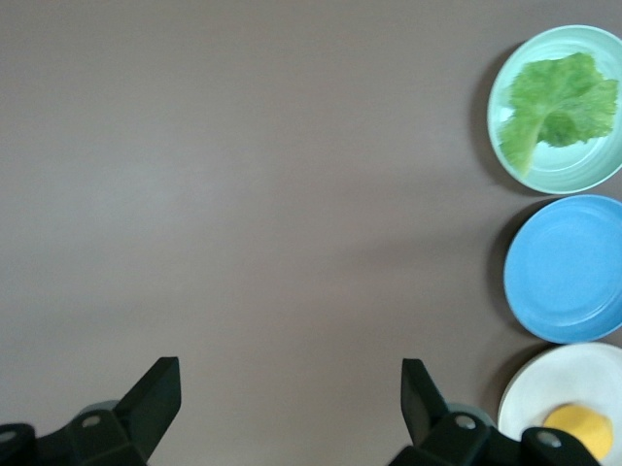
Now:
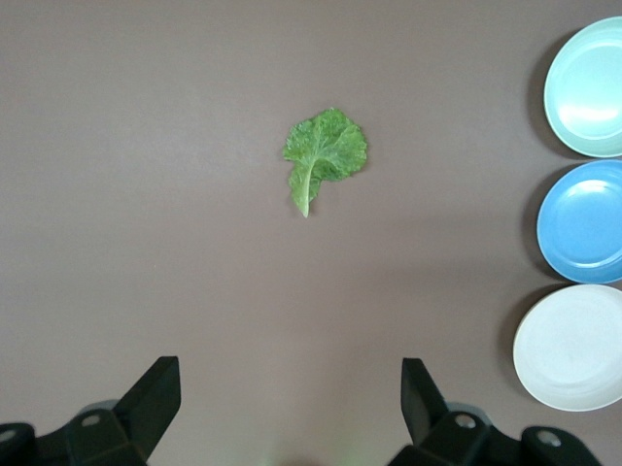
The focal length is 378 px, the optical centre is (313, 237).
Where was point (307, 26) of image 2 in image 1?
[187, 76]
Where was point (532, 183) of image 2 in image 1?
[491, 230]
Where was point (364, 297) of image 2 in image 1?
[311, 392]
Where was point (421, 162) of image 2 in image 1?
[354, 223]
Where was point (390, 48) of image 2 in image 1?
[294, 90]
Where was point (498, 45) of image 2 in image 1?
[425, 71]
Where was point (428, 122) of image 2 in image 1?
[355, 175]
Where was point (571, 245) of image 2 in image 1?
[548, 297]
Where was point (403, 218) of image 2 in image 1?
[344, 293]
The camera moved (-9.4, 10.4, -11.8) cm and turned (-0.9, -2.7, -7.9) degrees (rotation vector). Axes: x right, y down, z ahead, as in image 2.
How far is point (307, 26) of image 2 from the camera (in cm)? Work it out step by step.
Same point in image 1: (187, 76)
Lens distortion: small
Without the rotation = (187, 76) rotated by (0.9, 2.7, 7.9) degrees = (229, 57)
Parallax in x = 229 - 307 = -78 px
Pixels from centre = 229 - 313 = -84 px
Depth = (focal length * move right - pixels from centre * move ahead) / parallax = (378 * (-9.4) - (-84) * (-11.8)) / (-78) = (-3553.2 - 991.2) / (-78) = -4544.4 / (-78) = 58.3 cm
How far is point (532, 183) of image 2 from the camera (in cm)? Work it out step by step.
Same point in image 1: (491, 230)
Lens distortion: small
Without the rotation = (491, 230) rotated by (0.9, 2.7, 7.9) degrees = (513, 250)
Parallax in y = 250 - 183 = 67 px
Pixels from centre = 250 - 237 = 13 px
Depth = (focal length * move down - pixels from centre * move ahead) / parallax = (378 * 10.4 - 13 * (-11.8)) / 67 = (3931.2 - (-153.4)) / 67 = 4084.6 / 67 = 61.0 cm
